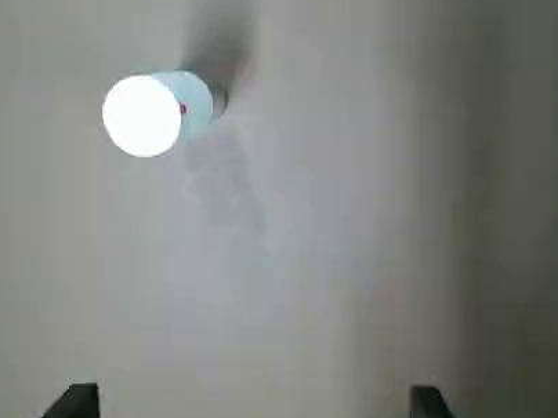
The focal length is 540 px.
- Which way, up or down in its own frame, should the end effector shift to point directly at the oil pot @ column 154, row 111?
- up
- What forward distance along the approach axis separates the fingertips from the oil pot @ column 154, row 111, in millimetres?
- 258 mm
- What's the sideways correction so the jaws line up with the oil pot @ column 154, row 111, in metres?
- 0.096 m to the left
